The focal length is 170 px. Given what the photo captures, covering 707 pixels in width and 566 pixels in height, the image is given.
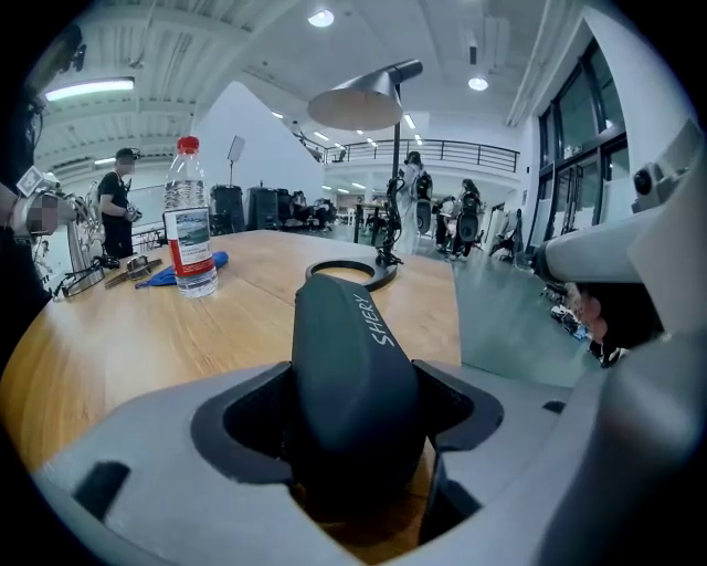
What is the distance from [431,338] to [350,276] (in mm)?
188

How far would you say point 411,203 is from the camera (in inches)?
79.13

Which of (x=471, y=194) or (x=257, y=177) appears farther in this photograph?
(x=257, y=177)

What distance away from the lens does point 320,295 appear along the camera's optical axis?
0.125 metres

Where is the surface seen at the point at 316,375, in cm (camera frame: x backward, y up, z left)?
(-8.3, -5.1, 2.0)

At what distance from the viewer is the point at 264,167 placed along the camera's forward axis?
122.89 inches

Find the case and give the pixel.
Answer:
(351,366)

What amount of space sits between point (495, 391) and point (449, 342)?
127mm

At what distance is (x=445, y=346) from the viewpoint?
6.39 inches

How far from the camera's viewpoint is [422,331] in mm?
186

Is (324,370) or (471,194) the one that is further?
(471,194)

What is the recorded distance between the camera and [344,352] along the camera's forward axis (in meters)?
0.089

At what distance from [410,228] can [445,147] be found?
466.3 cm

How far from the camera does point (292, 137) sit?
352.4cm

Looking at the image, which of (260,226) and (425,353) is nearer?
(425,353)

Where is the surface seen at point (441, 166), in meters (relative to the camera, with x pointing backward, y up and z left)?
(-4.425, 3.776, -2.838)

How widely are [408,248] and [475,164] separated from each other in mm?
4759

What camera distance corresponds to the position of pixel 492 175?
3853mm
